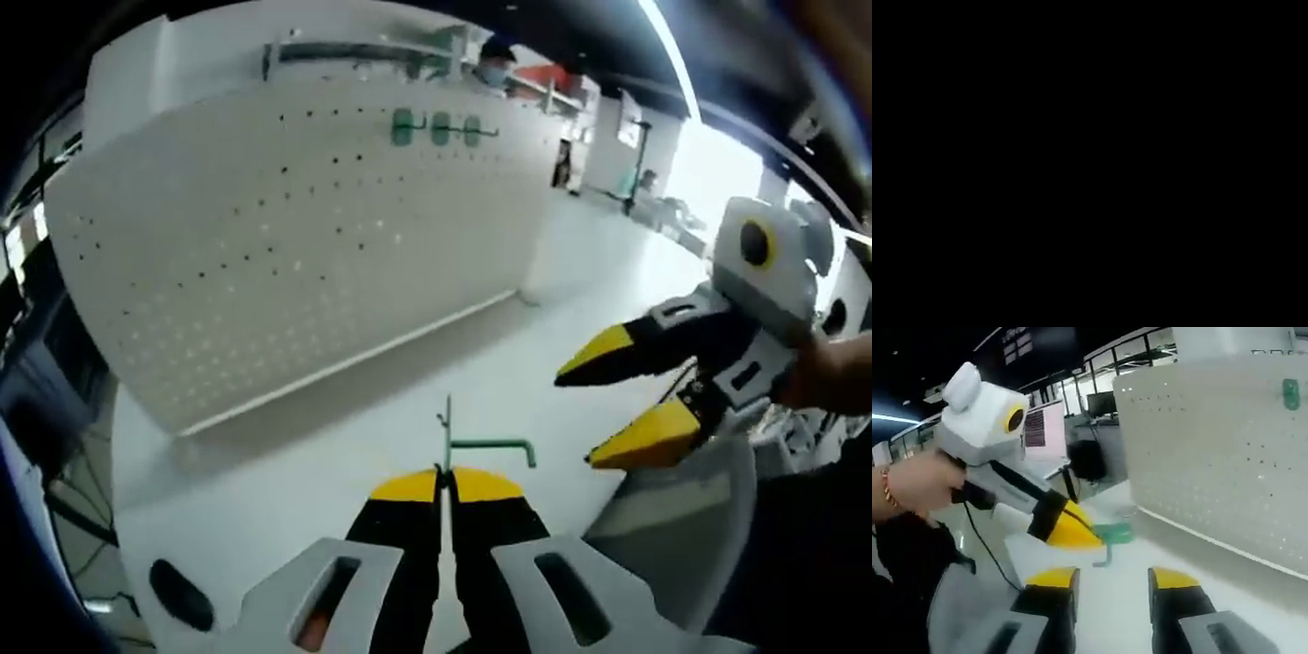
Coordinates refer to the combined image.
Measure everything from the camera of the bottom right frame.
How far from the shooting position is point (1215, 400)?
24.8cm

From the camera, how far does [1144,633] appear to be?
243mm

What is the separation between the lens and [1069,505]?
0.647ft

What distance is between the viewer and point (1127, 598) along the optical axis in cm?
31.8

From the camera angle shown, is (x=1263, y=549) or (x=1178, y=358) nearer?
(x=1263, y=549)

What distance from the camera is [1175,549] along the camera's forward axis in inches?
15.44

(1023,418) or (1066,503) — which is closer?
(1023,418)

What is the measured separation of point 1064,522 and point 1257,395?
1.010 feet

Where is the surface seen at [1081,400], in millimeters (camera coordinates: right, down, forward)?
(-304, -2659, 5405)

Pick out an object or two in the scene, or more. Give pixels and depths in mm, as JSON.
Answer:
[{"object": "plate", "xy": [1247, 461], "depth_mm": 241}, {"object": "green hook", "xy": [1117, 533], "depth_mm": 186}]

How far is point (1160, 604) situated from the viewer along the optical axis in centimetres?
7.4

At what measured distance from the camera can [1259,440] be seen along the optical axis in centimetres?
21.0

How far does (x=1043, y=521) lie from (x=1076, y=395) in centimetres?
616.8

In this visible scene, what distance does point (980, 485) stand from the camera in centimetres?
14.7

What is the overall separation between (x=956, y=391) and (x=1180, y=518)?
1.564ft

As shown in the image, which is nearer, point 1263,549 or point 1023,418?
point 1023,418

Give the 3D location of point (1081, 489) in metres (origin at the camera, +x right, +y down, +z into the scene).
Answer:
(-0.109, -0.012, 2.745)

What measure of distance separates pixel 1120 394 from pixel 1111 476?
2.376m
